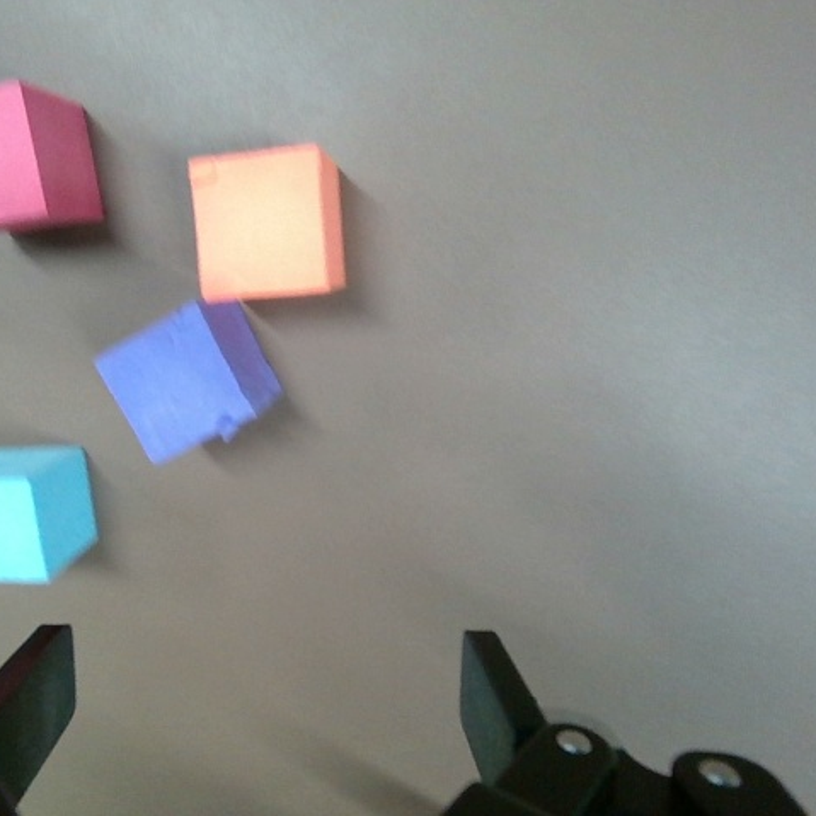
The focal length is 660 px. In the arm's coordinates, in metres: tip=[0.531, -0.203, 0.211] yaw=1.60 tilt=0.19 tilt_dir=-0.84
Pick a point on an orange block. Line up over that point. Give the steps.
Orange block: at (268, 220)
Going straight down, the gripper lands at: (349, 443)
Offset right in the image: about -0.029 m
Offset up in the image: about 0.119 m
Image right, in the arm's axes = (cos(yaw), sin(yaw)) = (cos(1.60), sin(1.60)) = (-0.029, 1.000)
Image up, in the arm's axes = (-sin(yaw), cos(yaw)) = (-1.000, -0.029)
Move = offset right * image right + offset up * image up = -0.029 * (-0.029, 1.000) + 0.119 * (-1.000, -0.029) = (-0.118, -0.032) m
Target = tip + move = (0.531, -0.203) + (-0.118, -0.032) = (0.413, -0.235) m
Distance to move = sqrt((-0.118)^2 + (-0.032)^2) = 0.122 m
Lined up before moving (within 0.02 m)? 0.122 >= 0.02, so no
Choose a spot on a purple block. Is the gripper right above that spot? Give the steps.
Purple block: at (189, 380)
Going straight down, the gripper lands at: (349, 443)
Offset right in the image: about -0.070 m
Offset up in the image: about 0.046 m
Image right, in the arm's axes = (cos(yaw), sin(yaw)) = (cos(1.60), sin(1.60)) = (-0.029, 1.000)
Image up, in the arm's axes = (-sin(yaw), cos(yaw)) = (-1.000, -0.029)
Move = offset right * image right + offset up * image up = -0.070 * (-0.029, 1.000) + 0.046 * (-1.000, -0.029) = (-0.044, -0.071) m
Target = tip + move = (0.531, -0.203) + (-0.044, -0.071) = (0.487, -0.274) m
Distance to move = sqrt((-0.044)^2 + (-0.071)^2) = 0.084 m
Lined up (within 0.02 m)? 0.084 >= 0.02, so no
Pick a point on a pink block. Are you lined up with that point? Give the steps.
Pink block: at (4, 150)
Going straight down, the gripper lands at: (349, 443)
Offset right in the image: about -0.154 m
Offset up in the image: about 0.155 m
Image right, in the arm's axes = (cos(yaw), sin(yaw)) = (cos(1.60), sin(1.60)) = (-0.029, 1.000)
Image up, in the arm's axes = (-sin(yaw), cos(yaw)) = (-1.000, -0.029)
Move = offset right * image right + offset up * image up = -0.154 * (-0.029, 1.000) + 0.155 * (-1.000, -0.029) = (-0.151, -0.158) m
Target = tip + move = (0.531, -0.203) + (-0.151, -0.158) = (0.380, -0.361) m
Distance to move = sqrt((-0.151)^2 + (-0.158)^2) = 0.219 m
Lined up (within 0.02 m)? 0.219 >= 0.02, so no
